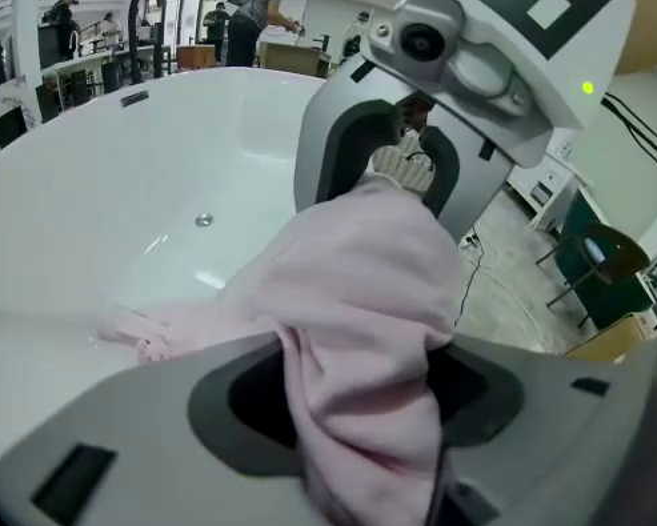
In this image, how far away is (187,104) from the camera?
1.922ft

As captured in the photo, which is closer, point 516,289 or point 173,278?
point 173,278

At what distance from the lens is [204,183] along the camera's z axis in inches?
33.49

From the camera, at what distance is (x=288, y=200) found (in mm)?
893

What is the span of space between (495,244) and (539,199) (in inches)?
52.60

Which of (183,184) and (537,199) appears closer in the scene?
(183,184)

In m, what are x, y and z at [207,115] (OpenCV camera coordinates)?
(-0.591, -0.658, 0.723)

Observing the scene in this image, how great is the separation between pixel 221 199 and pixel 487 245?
163.2cm

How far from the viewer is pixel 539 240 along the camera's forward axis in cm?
141.2

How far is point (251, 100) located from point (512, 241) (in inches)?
84.73

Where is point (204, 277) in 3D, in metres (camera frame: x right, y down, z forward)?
(-0.397, 0.055, 0.610)

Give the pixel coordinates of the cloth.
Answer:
(353, 293)

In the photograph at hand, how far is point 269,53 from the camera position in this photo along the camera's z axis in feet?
3.777

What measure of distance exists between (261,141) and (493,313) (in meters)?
1.577

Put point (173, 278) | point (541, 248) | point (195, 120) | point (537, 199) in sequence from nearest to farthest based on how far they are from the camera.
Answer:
1. point (173, 278)
2. point (195, 120)
3. point (541, 248)
4. point (537, 199)

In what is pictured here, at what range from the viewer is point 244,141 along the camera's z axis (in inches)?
40.51

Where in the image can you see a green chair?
[600, 272]

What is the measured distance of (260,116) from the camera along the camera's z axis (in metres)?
0.938

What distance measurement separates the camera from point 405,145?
969 mm
